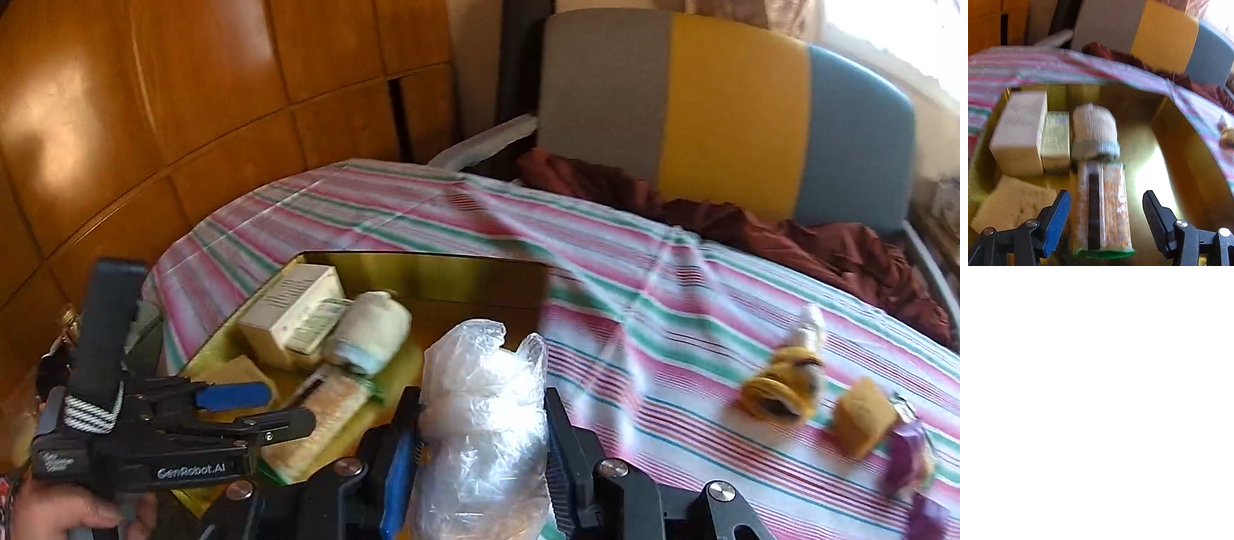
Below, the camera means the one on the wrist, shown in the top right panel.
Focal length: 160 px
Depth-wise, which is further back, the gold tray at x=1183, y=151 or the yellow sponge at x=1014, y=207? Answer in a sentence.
Of the gold tray at x=1183, y=151 and the yellow sponge at x=1014, y=207, the more distant from the viewpoint is the gold tray.
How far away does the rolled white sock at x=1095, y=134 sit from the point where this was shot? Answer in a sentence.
The estimated depth of the rolled white sock at x=1095, y=134 from the camera is 0.171 meters.
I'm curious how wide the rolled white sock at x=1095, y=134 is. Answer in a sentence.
The rolled white sock at x=1095, y=134 measures 0.052 meters across.
